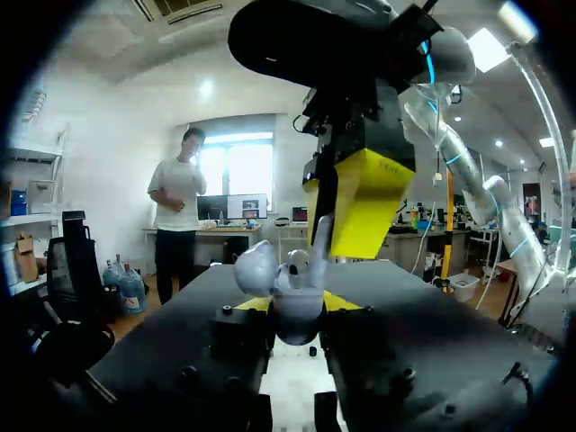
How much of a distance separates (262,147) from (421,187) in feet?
9.465

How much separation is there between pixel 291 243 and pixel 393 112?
2.398 meters

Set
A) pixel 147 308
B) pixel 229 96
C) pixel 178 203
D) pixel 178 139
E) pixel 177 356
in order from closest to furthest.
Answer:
pixel 177 356 < pixel 178 203 < pixel 147 308 < pixel 229 96 < pixel 178 139

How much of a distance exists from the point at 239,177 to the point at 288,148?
3.022 feet

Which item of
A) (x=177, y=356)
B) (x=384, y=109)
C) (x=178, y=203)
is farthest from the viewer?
(x=178, y=203)

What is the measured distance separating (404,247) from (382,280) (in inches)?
44.54

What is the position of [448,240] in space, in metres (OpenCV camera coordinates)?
(0.816, 0.110, 0.772)

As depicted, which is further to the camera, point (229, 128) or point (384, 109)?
point (229, 128)

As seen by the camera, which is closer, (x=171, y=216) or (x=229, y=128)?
(x=171, y=216)

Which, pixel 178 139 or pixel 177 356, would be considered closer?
pixel 177 356

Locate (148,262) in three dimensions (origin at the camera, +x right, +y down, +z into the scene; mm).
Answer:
(-2255, 640, 2175)

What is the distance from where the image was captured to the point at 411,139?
109.91 inches

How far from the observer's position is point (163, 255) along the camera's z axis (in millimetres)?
1154

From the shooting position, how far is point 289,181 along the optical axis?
292.6 centimetres

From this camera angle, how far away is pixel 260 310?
8.8 centimetres

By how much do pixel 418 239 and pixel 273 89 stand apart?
2.513m

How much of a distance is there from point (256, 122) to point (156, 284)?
114.98 inches

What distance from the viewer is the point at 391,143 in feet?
0.199

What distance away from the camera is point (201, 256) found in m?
2.826

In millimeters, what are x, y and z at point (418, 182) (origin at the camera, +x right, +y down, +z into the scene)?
(2169, -679, 2839)

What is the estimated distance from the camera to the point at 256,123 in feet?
9.307

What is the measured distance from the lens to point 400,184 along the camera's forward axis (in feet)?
0.204

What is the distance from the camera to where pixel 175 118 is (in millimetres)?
2366
